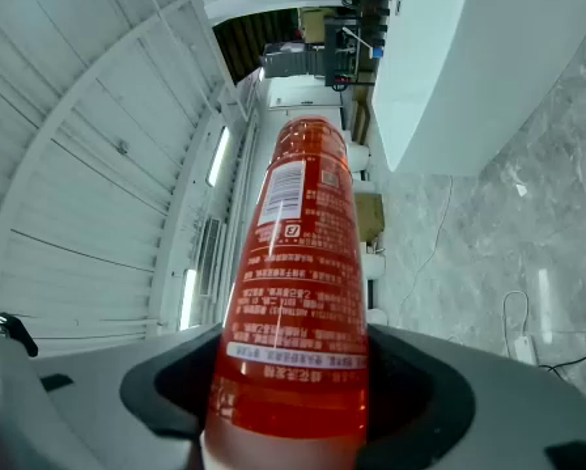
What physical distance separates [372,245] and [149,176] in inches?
136.46

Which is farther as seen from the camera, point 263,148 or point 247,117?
point 263,148

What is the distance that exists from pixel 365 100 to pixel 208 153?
3114mm

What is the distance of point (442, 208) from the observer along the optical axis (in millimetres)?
1320

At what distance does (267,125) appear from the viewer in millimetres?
4648

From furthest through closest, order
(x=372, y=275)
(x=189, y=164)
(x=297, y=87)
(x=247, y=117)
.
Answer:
1. (x=297, y=87)
2. (x=247, y=117)
3. (x=372, y=275)
4. (x=189, y=164)

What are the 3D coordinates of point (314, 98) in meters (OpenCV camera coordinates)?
(0.599, -3.709, 4.709)

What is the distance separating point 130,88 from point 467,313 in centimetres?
349.8

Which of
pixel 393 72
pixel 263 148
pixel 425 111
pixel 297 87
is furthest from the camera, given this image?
pixel 297 87

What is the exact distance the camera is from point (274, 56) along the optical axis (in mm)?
2775

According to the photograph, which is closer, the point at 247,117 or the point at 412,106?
the point at 412,106

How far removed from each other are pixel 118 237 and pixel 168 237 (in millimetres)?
623

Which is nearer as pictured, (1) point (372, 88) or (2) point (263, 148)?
(1) point (372, 88)

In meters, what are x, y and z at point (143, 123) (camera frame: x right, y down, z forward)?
(-1.665, -1.226, 1.690)

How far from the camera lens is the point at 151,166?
6.293 feet

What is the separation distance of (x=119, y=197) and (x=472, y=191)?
2.88 metres

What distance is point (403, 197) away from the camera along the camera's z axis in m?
2.08

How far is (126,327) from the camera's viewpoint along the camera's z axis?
1597 mm

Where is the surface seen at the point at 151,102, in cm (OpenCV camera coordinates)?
(-165.5, -153.1, 172.7)

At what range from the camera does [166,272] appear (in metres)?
2.02

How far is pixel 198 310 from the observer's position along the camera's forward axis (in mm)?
2908

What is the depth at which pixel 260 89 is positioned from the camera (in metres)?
4.82

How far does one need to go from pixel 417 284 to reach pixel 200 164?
3.37 m
